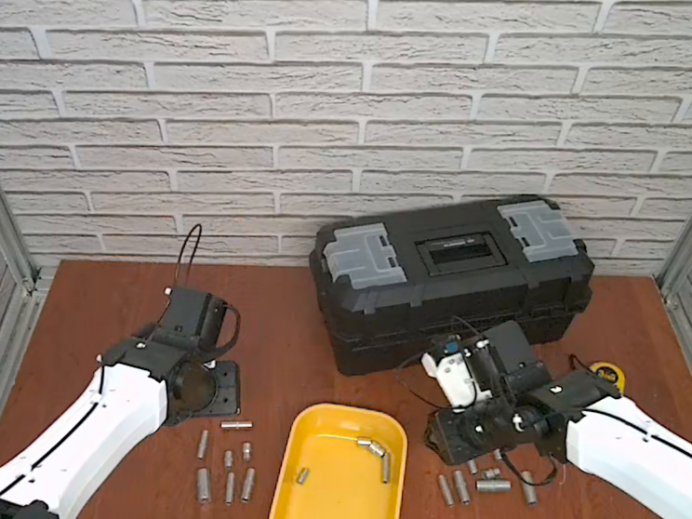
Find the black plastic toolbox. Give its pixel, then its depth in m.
(392, 289), 0.974 m
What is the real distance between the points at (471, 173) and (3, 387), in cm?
84.2
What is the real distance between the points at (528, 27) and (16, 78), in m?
0.730
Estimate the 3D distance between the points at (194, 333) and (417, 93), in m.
0.545
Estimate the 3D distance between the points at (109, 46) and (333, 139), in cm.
35.0
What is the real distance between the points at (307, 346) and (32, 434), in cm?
45.2
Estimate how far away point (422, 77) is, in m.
0.981
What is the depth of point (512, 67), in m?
0.966
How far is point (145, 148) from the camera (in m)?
1.070
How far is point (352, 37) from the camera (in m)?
0.934
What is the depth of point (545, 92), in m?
0.997
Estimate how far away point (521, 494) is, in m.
0.957
